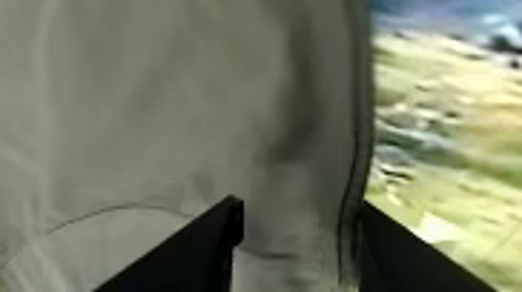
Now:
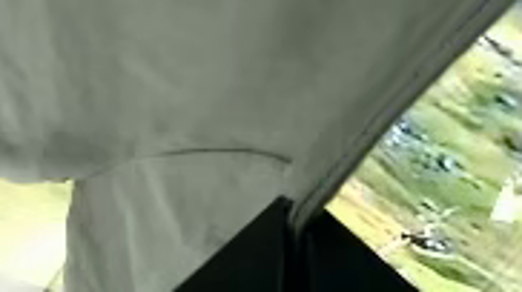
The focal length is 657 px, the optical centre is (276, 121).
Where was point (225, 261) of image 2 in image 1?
on the gripper
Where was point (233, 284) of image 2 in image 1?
on the gripper
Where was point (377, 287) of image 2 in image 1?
on the gripper
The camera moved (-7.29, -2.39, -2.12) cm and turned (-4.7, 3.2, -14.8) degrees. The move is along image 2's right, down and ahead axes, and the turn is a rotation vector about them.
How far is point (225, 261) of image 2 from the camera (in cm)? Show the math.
In image 1: it moves with the camera, so can't triangulate
Depth ≈ 14.9 cm
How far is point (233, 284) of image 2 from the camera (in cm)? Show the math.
In image 1: it moves with the camera, so can't triangulate
Depth ≈ 13.5 cm
